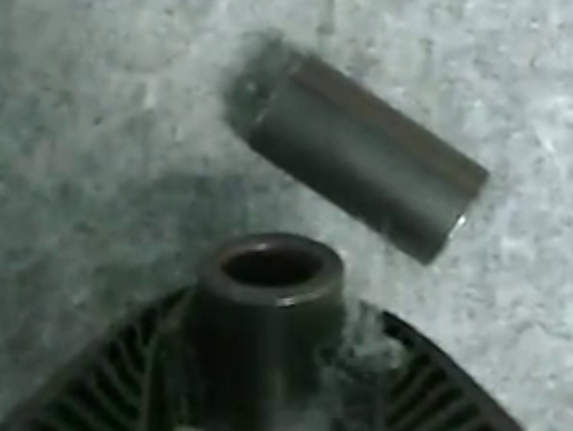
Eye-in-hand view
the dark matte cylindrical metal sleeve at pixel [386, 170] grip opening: 0.6 inches.
